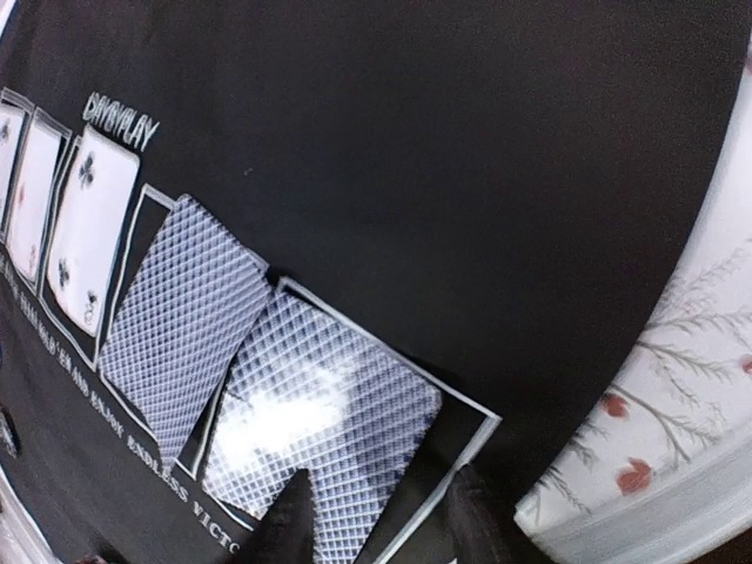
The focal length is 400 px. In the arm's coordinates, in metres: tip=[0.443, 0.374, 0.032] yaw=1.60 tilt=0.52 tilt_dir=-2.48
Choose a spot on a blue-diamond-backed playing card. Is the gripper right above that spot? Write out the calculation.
Blue-diamond-backed playing card: at (317, 398)
Going straight down, the gripper lands at: (398, 463)
Offset right in the picture ~ -0.023 m
Offset up in the picture ~ 0.018 m
Picture right, in the arm's axes = (cos(yaw), sin(yaw)) = (cos(1.60), sin(1.60)) = (-0.029, 1.000)
Picture up, in the arm's axes = (-sin(yaw), cos(yaw)) = (-1.000, -0.029)
Move = offset right * picture right + offset up * picture up = -0.023 * (-0.029, 1.000) + 0.018 * (-1.000, -0.029) = (-0.017, -0.024) m
Target = tip + move = (0.443, 0.374) + (-0.017, -0.024) = (0.426, 0.350) m
Length of the move = sqrt((-0.017)**2 + (-0.024)**2) = 0.029 m
Lined up (within 0.02 m)? 0.029 >= 0.02, so no
